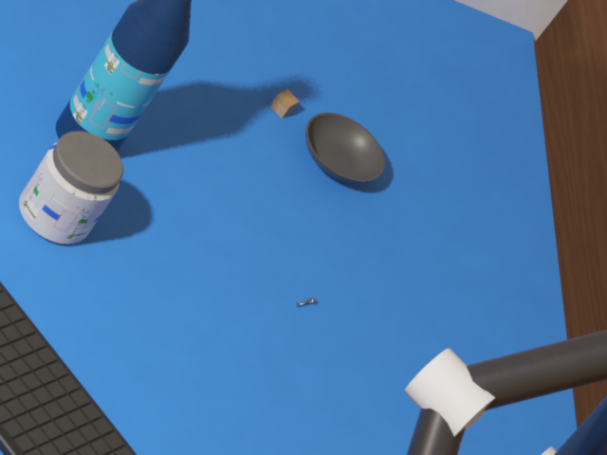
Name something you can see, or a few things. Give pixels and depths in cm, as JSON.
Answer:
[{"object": "bowl", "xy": [343, 148], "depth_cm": 299.5}, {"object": "cube", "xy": [285, 103], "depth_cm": 297.0}]

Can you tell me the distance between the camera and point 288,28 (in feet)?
10.180

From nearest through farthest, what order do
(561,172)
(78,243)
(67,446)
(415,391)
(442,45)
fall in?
(415,391) → (67,446) → (78,243) → (442,45) → (561,172)

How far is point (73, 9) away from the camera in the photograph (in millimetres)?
2923

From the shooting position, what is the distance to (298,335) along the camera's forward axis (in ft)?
9.017

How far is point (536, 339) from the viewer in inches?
115.93

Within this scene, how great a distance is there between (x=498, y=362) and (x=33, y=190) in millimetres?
591

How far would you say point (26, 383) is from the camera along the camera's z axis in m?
2.483

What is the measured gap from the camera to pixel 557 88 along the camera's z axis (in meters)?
4.682

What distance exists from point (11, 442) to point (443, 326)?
64.3 centimetres

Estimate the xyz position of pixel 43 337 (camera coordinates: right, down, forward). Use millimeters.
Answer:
(-267, 113, 2538)

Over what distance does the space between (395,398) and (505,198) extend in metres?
0.432

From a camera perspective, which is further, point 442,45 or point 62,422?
point 442,45

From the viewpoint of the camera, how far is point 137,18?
8.675 feet

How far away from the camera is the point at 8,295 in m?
2.553

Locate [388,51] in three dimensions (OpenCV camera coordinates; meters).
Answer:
(0.109, -0.226, 3.174)

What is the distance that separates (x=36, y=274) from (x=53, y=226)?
5.7 cm

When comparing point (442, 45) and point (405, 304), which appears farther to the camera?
point (442, 45)
